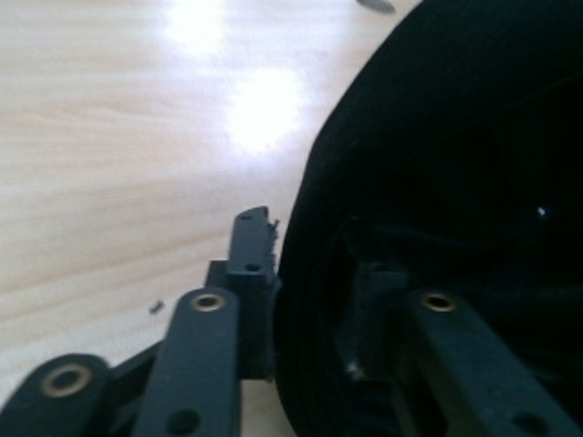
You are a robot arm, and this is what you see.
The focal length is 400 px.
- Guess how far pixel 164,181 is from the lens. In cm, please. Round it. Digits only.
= 19
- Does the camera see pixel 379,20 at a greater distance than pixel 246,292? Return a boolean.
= True
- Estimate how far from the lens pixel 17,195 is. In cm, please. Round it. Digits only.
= 16
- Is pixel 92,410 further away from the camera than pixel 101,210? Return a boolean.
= False
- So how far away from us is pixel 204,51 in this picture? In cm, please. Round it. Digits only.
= 28
